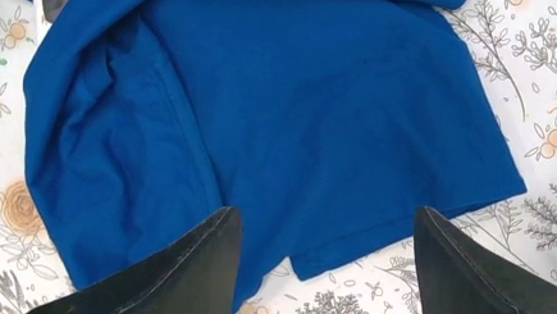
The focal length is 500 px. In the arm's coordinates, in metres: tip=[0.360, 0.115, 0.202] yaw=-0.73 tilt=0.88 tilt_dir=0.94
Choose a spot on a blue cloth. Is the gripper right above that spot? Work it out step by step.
Blue cloth: pixel (251, 55)
Where the gripper would land: (359, 184)
Gap right in the picture ≈ -0.068 m
Gap up in the picture ≈ 0.080 m
Picture right, in the arm's axes = (cos(yaw), sin(yaw)) = (cos(-0.73), sin(-0.73)) = (0.745, -0.667)
Picture up, in the arm's axes = (-sin(yaw), cos(yaw)) = (0.667, 0.745)
Move = gap right * picture right + gap up * picture up = -0.068 * (0.745, -0.667) + 0.080 * (0.667, 0.745) = (0.003, 0.105) m
New position = tip + move = (0.360, 0.115) + (0.003, 0.105) = (0.363, 0.220) m
Distance to move = sqrt(0.003^2 + 0.105^2) = 0.105 m
Lined up (within 0.02 m)? 0.105 >= 0.02, so no
